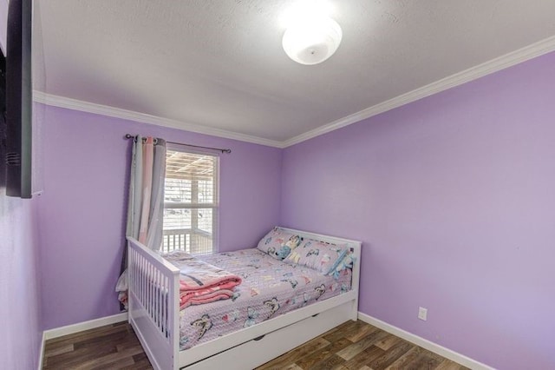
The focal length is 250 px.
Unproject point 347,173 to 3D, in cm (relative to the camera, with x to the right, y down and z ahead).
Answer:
(80, -13, 293)

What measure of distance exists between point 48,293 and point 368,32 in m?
3.27

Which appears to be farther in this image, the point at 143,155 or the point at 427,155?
the point at 143,155

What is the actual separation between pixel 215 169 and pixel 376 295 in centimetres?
237

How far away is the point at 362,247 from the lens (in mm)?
2703

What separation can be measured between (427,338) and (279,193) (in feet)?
8.08

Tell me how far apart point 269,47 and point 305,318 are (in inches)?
84.9

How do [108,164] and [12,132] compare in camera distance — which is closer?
[12,132]

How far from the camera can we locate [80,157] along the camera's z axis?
2428mm

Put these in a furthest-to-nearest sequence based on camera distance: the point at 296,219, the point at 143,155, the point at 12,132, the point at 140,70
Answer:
1. the point at 296,219
2. the point at 143,155
3. the point at 140,70
4. the point at 12,132

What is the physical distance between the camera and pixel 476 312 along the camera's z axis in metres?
1.91

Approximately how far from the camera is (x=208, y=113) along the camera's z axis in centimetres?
272

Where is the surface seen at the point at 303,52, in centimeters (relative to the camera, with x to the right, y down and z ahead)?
(14, -72, 139)

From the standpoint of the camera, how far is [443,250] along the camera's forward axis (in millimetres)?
2102

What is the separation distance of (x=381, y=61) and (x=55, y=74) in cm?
238

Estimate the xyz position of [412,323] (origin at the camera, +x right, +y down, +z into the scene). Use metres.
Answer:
(1.20, 1.24, 2.28)

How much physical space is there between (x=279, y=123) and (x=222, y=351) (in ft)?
7.65

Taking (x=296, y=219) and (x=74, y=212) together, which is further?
(x=296, y=219)

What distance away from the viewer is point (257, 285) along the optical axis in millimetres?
2168

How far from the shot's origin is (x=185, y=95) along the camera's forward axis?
2.29 m

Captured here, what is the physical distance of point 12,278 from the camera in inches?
40.1

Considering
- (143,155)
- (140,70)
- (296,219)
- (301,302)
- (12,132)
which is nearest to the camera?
(12,132)

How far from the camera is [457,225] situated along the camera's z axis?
2.03 meters
